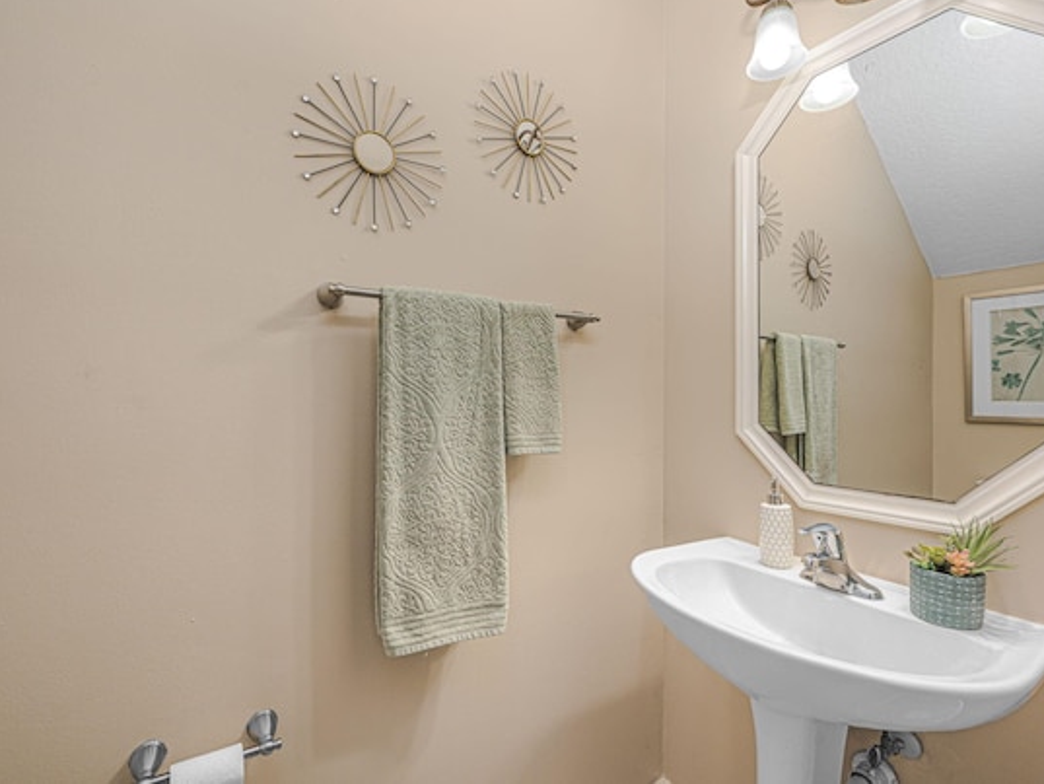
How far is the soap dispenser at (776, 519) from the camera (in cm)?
110.4
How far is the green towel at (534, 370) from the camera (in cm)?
114.4
